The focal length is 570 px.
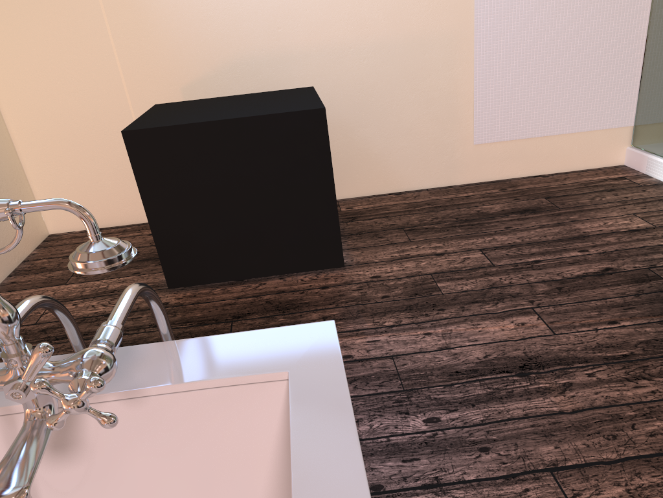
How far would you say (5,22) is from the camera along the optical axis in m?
3.19

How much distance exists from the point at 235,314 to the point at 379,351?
71 centimetres

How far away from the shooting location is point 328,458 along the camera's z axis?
716mm

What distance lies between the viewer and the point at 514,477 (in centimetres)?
153

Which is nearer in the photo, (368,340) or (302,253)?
(368,340)

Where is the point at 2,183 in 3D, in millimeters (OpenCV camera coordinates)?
(-1872, -501, 3268)

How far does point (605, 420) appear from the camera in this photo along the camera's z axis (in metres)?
1.68

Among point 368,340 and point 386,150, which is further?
point 386,150

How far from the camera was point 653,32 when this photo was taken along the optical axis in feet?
11.4

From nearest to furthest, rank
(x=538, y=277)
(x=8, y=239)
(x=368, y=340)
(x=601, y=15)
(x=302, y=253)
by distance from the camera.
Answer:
(x=368, y=340)
(x=538, y=277)
(x=302, y=253)
(x=8, y=239)
(x=601, y=15)

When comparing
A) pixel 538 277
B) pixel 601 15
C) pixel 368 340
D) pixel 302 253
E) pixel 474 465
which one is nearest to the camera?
pixel 474 465

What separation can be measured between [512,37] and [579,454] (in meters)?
2.72

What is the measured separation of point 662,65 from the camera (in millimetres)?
3420

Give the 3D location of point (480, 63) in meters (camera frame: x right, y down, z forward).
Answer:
(0.91, -1.27, 3.52)

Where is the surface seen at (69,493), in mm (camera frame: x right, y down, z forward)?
(-429, 362, 939)

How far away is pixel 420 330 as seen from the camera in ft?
7.30

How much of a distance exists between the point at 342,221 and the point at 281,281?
818 millimetres

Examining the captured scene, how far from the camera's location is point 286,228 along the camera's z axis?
106 inches

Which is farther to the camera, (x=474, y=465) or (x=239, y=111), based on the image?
(x=239, y=111)

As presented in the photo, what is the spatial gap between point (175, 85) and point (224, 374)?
115 inches

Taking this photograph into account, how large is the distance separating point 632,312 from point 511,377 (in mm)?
647

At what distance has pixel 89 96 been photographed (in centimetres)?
339

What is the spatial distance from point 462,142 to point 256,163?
171cm
